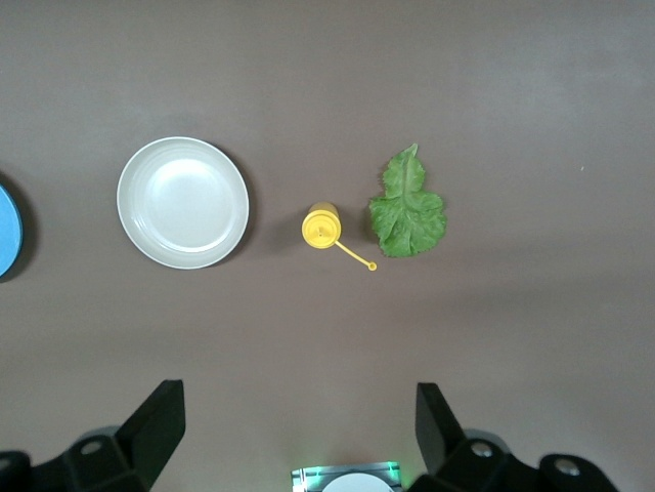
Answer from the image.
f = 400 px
Of the spot at (259, 424) and the spot at (132, 65), the shallower in depth is the spot at (132, 65).
Of the spot at (594, 338) and the spot at (101, 37), the shallower in depth is the spot at (101, 37).
The range from the camera to the spot at (555, 223) is 62.4 centimetres.
The spot at (176, 297) lies at roughly 64.8 centimetres from the camera.
The spot at (25, 126) appears at a camera distance of 59.2 centimetres.
The distance from the spot at (132, 65) to the spot at (259, 424) is 61.5 centimetres.
